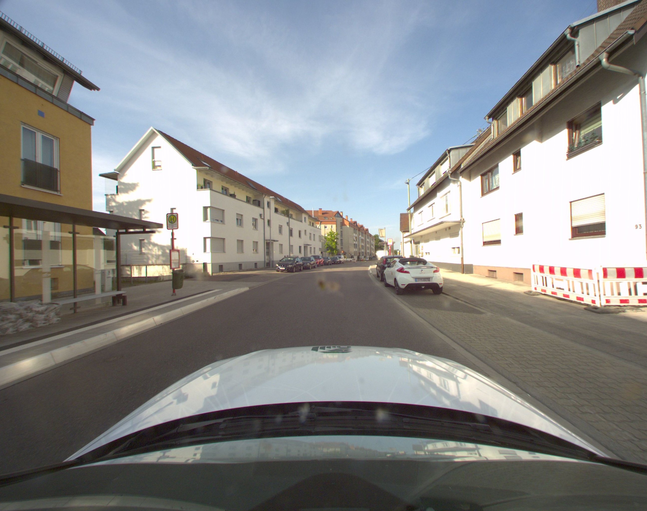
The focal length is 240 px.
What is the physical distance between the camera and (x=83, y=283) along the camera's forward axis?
34.1 ft

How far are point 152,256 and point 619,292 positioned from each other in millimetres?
28506

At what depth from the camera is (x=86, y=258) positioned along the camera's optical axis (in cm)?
1051

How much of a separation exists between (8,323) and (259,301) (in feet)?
17.2

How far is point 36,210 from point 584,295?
14172 millimetres

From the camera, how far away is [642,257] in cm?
626

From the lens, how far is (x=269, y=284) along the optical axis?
13.5 meters

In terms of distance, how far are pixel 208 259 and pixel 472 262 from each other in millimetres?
20683

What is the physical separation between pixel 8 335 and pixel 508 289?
13.7m

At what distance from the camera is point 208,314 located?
6.61 m

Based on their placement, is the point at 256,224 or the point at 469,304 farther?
the point at 256,224

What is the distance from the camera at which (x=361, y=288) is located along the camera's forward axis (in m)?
10.9

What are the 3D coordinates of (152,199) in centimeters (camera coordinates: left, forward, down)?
(1606, 2220, -493)

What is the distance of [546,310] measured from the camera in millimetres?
6149

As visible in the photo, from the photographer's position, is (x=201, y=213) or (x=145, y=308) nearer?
(x=145, y=308)

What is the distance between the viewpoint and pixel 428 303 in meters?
7.47

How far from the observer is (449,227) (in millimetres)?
17375

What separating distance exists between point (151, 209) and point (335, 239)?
2288 inches

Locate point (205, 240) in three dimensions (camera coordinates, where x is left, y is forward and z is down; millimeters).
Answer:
(11089, 21841, -1233)

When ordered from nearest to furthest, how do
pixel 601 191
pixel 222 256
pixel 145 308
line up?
pixel 145 308 < pixel 601 191 < pixel 222 256

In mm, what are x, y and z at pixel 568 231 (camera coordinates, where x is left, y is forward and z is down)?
(-8470, 8534, -790)

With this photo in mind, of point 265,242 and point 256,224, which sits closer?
point 256,224

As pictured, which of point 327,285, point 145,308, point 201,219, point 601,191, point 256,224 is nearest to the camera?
point 145,308
